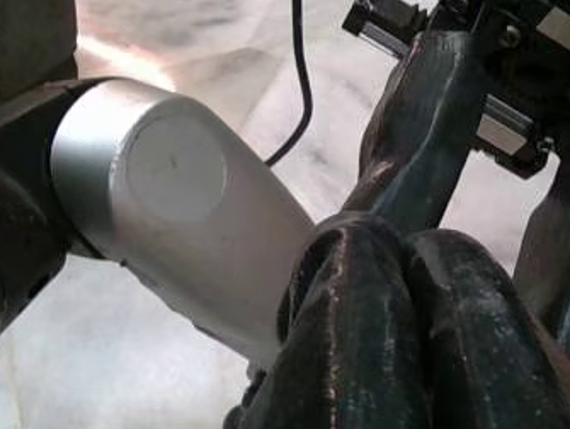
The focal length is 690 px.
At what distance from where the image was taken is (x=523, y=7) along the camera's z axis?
0.128 meters

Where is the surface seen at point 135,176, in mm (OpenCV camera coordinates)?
(-65, -17, 310)

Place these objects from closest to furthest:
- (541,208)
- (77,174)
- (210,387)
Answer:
(541,208), (77,174), (210,387)

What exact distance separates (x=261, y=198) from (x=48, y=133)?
0.337ft

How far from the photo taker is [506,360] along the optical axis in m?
0.061

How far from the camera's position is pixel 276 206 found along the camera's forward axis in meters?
0.362

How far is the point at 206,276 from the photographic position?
1.120 ft

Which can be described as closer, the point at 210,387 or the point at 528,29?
the point at 528,29

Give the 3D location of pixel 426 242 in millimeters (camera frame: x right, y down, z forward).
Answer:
(18, 4, 84)

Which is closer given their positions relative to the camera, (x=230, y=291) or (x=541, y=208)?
(x=541, y=208)

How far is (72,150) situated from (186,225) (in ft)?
0.192

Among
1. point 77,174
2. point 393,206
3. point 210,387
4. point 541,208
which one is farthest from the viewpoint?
point 210,387

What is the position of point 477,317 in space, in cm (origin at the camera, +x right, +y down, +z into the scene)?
(1.9, 1.0, 6.6)

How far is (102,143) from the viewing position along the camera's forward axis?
0.308 metres

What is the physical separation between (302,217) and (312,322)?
31.0 centimetres

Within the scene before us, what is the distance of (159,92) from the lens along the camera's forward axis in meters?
0.324

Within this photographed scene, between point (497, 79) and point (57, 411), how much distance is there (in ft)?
2.969

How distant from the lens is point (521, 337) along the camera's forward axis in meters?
0.064

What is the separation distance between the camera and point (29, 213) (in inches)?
11.48

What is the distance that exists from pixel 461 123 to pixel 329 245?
0.163 feet

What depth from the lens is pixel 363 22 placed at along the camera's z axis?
0.514 ft
